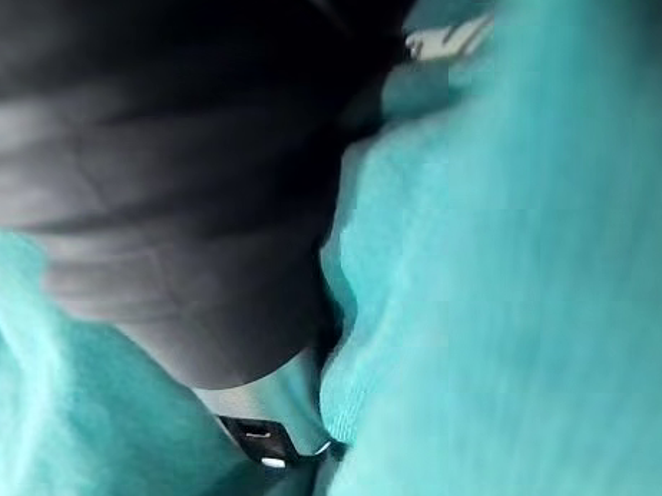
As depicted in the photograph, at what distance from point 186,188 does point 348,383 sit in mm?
38

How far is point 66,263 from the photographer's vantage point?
0.06 m

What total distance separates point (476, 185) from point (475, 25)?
3.0 centimetres

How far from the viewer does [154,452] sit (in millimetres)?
77

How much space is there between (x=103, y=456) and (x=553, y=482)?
0.237 feet

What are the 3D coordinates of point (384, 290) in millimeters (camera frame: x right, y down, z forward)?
(8, 6, 62)

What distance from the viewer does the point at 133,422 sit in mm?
76

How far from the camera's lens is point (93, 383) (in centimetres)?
7.4

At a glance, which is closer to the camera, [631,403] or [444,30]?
[631,403]

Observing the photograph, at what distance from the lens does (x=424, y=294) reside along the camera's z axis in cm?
5.6

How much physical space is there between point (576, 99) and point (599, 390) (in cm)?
3.2

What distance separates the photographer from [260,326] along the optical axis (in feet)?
0.22

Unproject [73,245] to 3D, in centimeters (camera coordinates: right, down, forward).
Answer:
(-3.4, 0.0, 5.8)

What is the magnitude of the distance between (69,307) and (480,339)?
5.8cm

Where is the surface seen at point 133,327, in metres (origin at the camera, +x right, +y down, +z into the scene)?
(-0.029, 0.012, 0.065)

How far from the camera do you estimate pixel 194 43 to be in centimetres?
4.9

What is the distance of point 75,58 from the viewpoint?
4.6 cm

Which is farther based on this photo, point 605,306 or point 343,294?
point 343,294

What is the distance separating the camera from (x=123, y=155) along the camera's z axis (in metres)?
0.05
